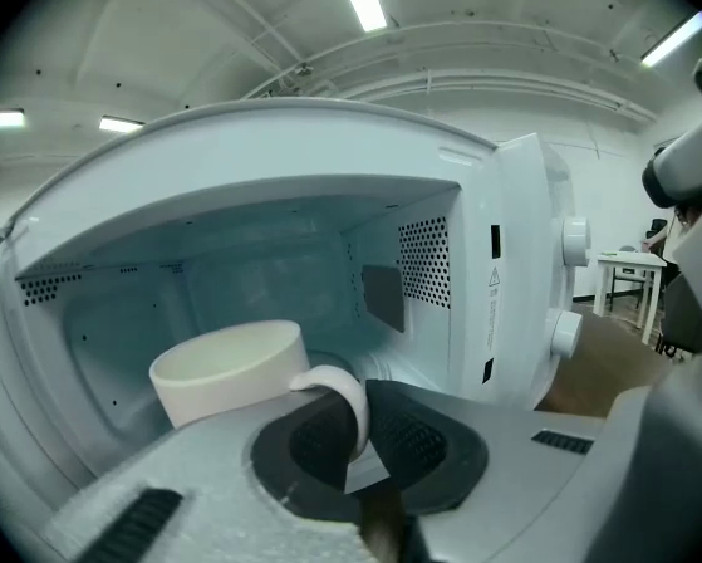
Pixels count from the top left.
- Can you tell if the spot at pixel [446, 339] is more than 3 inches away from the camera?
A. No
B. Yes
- B.
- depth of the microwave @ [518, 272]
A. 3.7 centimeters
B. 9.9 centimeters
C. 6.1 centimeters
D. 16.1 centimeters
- B.
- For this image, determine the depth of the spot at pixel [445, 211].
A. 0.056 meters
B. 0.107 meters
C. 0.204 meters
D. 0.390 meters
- B.
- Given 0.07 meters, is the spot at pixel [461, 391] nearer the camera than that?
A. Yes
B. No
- B.
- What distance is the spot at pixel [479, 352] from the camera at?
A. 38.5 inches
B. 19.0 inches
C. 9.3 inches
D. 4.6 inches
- D.
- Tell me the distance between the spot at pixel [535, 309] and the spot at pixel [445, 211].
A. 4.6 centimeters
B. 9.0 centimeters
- B.
